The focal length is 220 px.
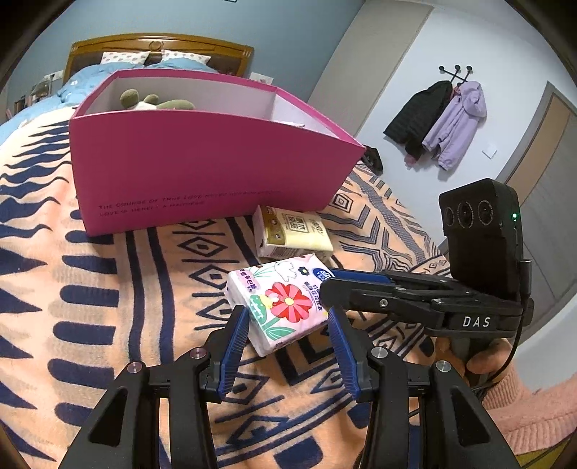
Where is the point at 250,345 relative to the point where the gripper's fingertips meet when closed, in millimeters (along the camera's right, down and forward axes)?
(-28, 29, 15)

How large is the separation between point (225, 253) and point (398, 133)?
64.59 inches

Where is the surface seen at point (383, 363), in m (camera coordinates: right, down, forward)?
(0.034, 0.040, 0.069)

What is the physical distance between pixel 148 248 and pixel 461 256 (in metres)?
0.265

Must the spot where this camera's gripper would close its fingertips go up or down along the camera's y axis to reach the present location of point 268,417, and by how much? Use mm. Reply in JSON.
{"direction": "down", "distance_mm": 70}

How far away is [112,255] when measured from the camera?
5.31 inches

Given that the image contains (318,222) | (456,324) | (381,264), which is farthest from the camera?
(381,264)

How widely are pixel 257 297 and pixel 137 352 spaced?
86 millimetres

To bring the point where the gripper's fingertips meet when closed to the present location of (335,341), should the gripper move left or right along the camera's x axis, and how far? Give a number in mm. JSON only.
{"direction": "right", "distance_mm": 21}

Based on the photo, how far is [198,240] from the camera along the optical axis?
7.29 inches

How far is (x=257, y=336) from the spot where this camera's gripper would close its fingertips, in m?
0.026

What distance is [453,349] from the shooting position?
0.143 m

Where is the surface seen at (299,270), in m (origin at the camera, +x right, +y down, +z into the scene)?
(0.006, 0.011, 0.148)

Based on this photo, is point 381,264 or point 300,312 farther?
point 381,264

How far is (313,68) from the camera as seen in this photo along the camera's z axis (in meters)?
1.740

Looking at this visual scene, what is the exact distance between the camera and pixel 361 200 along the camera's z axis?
15.14 inches

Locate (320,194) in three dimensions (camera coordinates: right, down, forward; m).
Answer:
(0.038, -0.075, 0.267)

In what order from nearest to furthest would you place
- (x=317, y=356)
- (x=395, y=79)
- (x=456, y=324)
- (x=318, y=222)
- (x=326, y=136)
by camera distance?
(x=456, y=324), (x=317, y=356), (x=326, y=136), (x=318, y=222), (x=395, y=79)

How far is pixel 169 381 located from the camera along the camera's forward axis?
0.206ft

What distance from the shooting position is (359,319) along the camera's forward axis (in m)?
0.204

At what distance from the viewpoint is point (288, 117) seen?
324 millimetres

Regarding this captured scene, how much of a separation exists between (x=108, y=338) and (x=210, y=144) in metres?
0.151

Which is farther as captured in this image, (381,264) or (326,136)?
(381,264)

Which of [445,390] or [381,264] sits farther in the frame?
[381,264]

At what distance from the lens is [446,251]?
1228 mm

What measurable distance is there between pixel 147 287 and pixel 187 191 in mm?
83

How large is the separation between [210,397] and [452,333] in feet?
0.415
